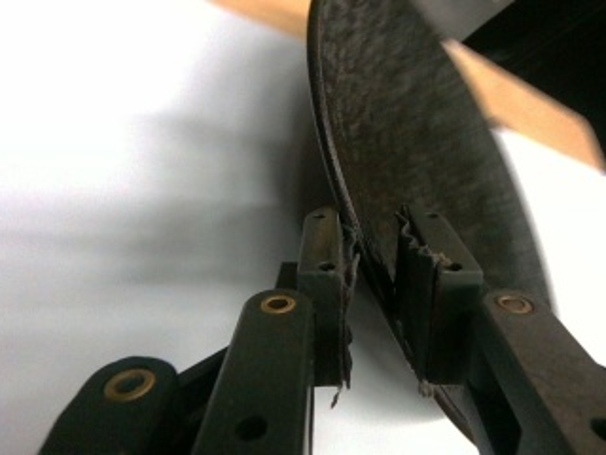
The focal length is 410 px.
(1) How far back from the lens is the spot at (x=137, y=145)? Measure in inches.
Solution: ~5.3 in
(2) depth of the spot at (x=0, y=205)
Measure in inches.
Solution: ~4.3 in
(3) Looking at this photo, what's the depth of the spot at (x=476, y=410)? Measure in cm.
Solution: ~7.0 cm
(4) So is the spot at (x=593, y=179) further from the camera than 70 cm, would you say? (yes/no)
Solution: no
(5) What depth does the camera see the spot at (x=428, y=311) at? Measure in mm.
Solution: ~77 mm
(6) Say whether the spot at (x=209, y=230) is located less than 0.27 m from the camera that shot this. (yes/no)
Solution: yes
